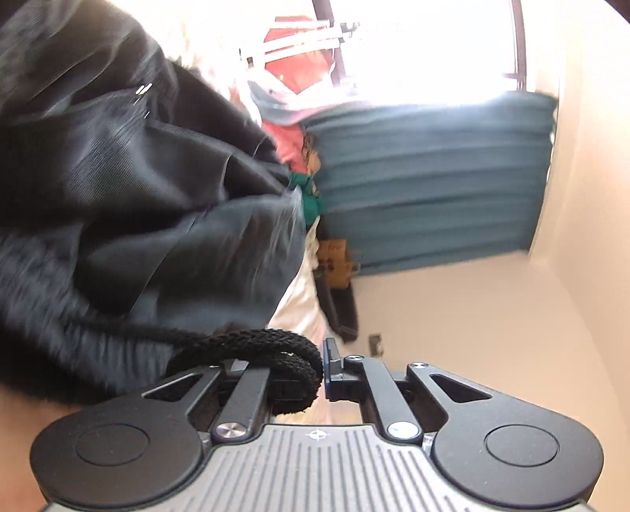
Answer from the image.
Locate the braided drawcord and estimate the distance from the camera (metres).
Answer: (256, 342), 0.1 m
